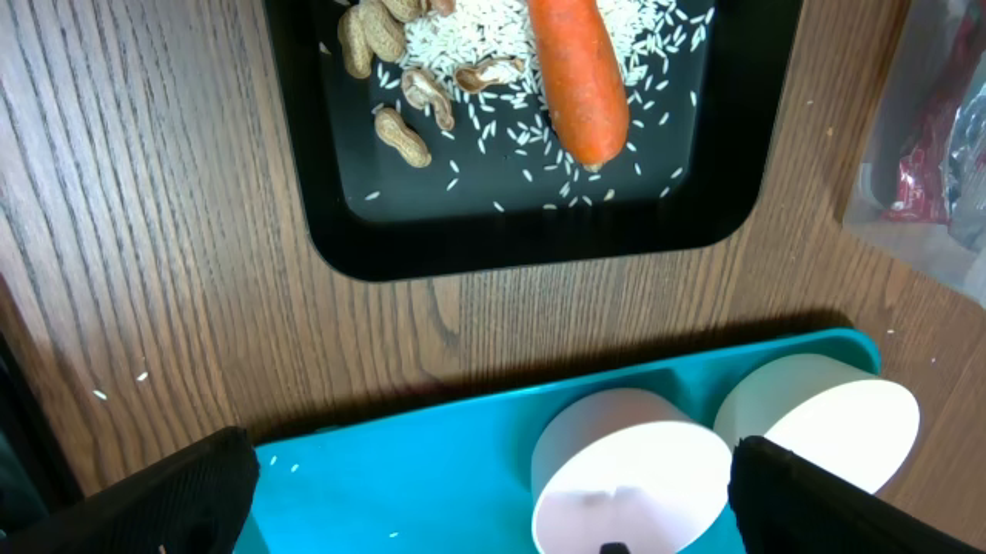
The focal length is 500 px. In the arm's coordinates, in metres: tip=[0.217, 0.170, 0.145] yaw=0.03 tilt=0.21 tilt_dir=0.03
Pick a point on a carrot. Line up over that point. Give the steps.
Carrot: pixel (580, 68)
Going straight down, the gripper lands at: (423, 209)
Offset right in the image ≈ 0.059 m
Offset up in the image ≈ 0.061 m
Image right, in the arm's axes = (cos(yaw), sin(yaw)) = (cos(0.03), sin(0.03)) = (1.000, 0.030)
Image up, in the arm's axes = (-sin(yaw), cos(yaw)) = (-0.030, 1.000)
Move = offset right × image right + offset up × image up = 0.059 × (1.000, 0.030) + 0.061 × (-0.030, 1.000) = (0.057, 0.063) m
New position = tip + move = (0.217, 0.170) + (0.057, 0.063) = (0.274, 0.233) m
Distance to move = √(0.057² + 0.063²) = 0.085 m
Lined up to begin with (within 0.02 m)? 0.085 ≥ 0.02, so no
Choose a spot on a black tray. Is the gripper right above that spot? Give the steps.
Black tray: pixel (429, 231)
Going straight down, the gripper lands at: (423, 209)
Offset right in the image ≈ 0.002 m
Offset up in the image ≈ -0.009 m
Image right, in the arm's axes = (cos(yaw), sin(yaw)) = (cos(0.03), sin(0.03)) = (1.000, 0.030)
Image up, in the arm's axes = (-sin(yaw), cos(yaw)) = (-0.030, 1.000)
Move = offset right × image right + offset up × image up = 0.002 × (1.000, 0.030) + (-0.009) × (-0.030, 1.000) = (0.002, -0.009) m
New position = tip + move = (0.217, 0.170) + (0.002, -0.009) = (0.219, 0.161) m
Distance to move = √(0.002² + (-0.009)²) = 0.009 m
Lined up (within 0.02 m)? 0.009 < 0.02, so yes
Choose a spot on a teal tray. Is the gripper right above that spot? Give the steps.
Teal tray: pixel (409, 482)
Going straight down, the gripper lands at: (423, 209)
Offset right in the image ≈ -0.018 m
Offset up in the image ≈ -0.172 m
Image right, in the arm's axes = (cos(yaw), sin(yaw)) = (cos(0.03), sin(0.03)) = (1.000, 0.030)
Image up, in the arm's axes = (-sin(yaw), cos(yaw)) = (-0.030, 1.000)
Move = offset right × image right + offset up × image up = -0.018 × (1.000, 0.030) + (-0.172) × (-0.030, 1.000) = (-0.013, -0.173) m
New position = tip + move = (0.217, 0.170) + (-0.013, -0.173) = (0.204, -0.003) m
Distance to move = √((-0.013)² + (-0.173)²) = 0.173 m
Lined up (within 0.02 m)? 0.173 ≥ 0.02, so no
